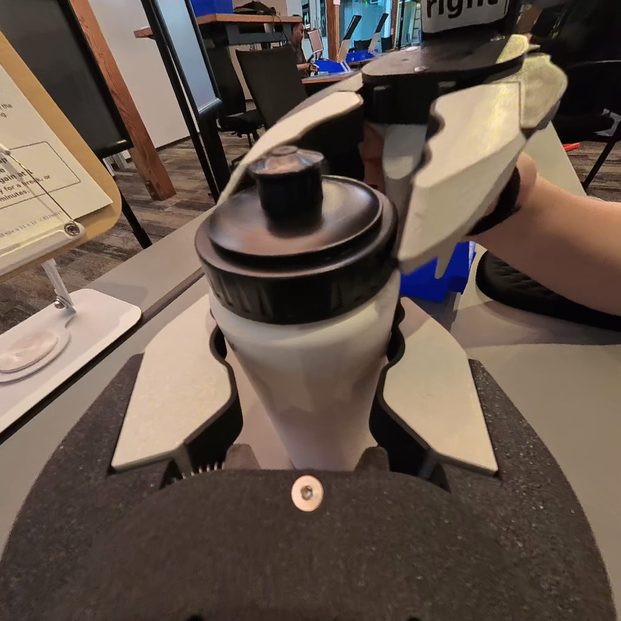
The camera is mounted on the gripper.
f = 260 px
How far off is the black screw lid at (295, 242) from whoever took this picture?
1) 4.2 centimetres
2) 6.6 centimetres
2) 6.6 centimetres
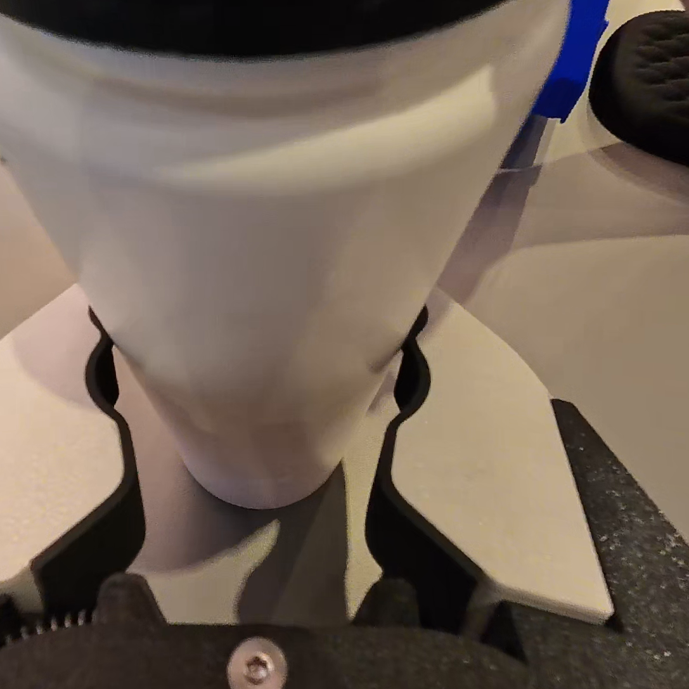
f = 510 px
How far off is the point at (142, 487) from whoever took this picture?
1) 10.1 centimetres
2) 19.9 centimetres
2) 19.9 centimetres
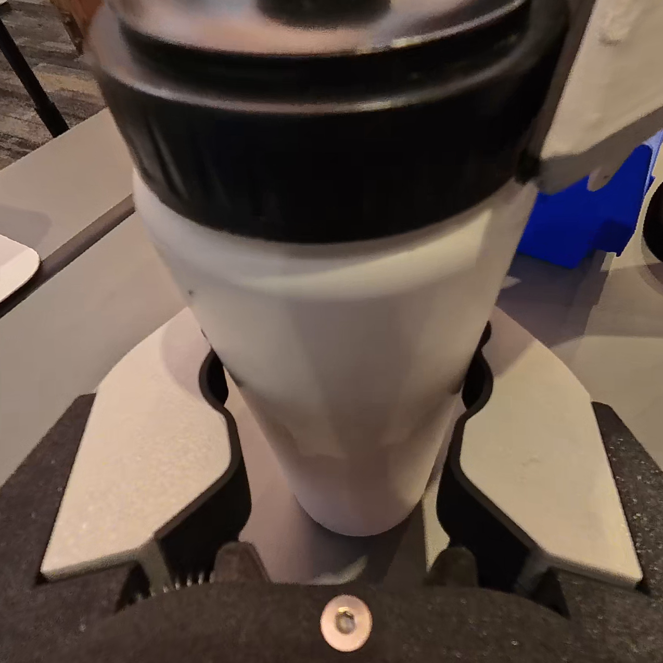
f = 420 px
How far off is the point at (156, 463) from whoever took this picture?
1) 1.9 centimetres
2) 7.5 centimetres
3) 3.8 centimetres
2) 7.5 centimetres
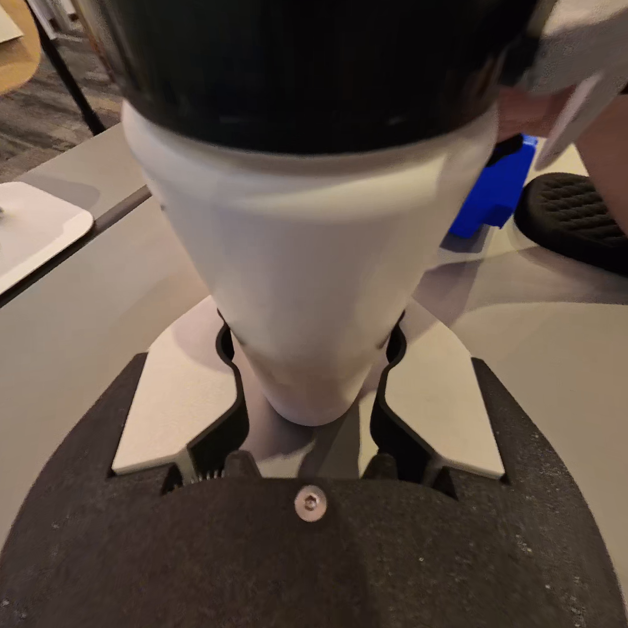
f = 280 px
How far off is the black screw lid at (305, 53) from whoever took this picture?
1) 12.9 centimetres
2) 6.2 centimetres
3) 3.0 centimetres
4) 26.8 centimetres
3) 3.0 centimetres
